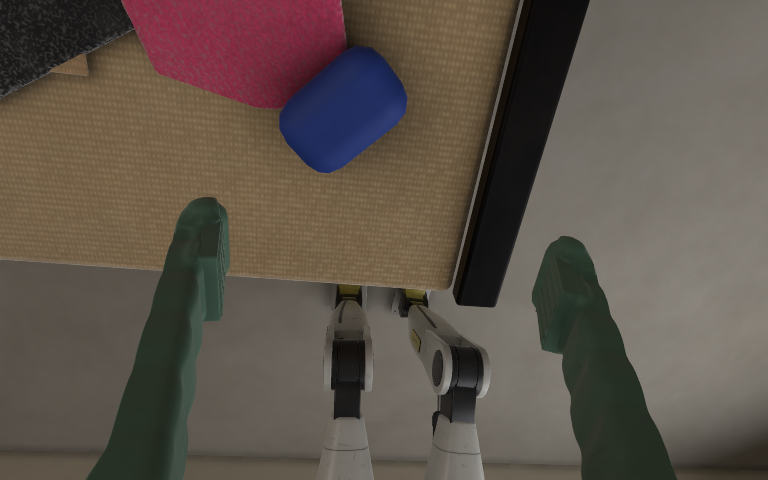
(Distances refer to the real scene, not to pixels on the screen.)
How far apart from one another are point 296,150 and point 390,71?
3.29 inches

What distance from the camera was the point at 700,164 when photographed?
1178 millimetres

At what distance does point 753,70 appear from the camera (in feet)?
3.494

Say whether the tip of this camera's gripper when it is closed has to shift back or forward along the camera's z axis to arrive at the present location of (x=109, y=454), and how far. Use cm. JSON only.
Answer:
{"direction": "back", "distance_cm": 10.3}

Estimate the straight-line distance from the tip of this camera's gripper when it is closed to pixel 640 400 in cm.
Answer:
10.1

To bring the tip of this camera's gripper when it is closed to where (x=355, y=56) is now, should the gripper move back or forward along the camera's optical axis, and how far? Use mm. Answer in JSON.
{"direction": "forward", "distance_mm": 99}

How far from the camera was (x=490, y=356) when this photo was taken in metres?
1.476

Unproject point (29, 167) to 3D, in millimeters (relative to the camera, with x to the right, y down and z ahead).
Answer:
(-279, -57, 339)

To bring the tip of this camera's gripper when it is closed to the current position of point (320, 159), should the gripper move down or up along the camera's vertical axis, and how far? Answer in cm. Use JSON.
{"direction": "up", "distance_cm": 6.1}

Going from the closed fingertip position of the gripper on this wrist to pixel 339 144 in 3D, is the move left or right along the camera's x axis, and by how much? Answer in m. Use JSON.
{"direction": "left", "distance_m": 0.032}

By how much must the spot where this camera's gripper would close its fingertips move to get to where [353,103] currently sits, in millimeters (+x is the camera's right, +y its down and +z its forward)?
(-21, -94, 105)

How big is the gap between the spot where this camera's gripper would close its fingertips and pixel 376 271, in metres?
0.229

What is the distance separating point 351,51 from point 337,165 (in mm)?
76

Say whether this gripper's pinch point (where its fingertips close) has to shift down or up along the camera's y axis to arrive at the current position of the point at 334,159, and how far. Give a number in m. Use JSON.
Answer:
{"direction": "up", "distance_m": 0.061}

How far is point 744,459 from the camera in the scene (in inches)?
72.92

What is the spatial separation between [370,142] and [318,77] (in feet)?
0.180

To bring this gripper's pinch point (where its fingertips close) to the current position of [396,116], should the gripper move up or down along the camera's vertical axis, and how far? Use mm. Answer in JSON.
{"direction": "up", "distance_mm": 89}

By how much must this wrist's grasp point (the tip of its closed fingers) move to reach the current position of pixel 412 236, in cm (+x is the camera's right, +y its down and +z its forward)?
(2.4, -0.8, 21.2)

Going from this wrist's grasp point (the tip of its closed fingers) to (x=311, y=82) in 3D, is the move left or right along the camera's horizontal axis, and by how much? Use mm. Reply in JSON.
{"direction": "left", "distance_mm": 50}

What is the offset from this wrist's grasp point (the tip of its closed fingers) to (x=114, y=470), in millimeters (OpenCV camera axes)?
(-46, 33, -106)
